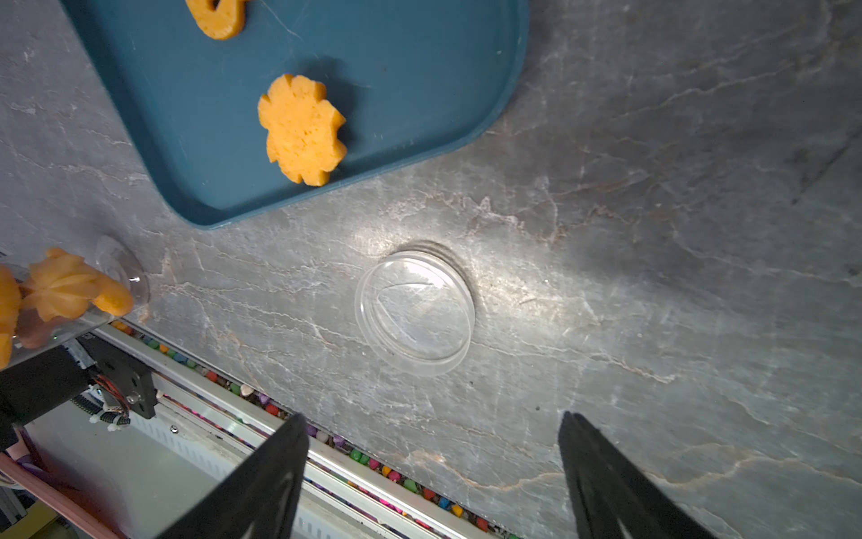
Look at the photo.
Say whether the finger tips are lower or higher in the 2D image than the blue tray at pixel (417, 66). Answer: Lower.
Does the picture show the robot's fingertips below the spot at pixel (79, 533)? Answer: No.
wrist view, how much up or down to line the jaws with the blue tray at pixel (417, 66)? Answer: Up by 0.099 m.
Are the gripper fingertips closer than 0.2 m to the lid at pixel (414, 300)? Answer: Yes.
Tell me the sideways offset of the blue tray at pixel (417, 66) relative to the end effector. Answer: Left by 0.008 m.
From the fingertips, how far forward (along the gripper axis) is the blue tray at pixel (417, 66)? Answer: 0.078 m.
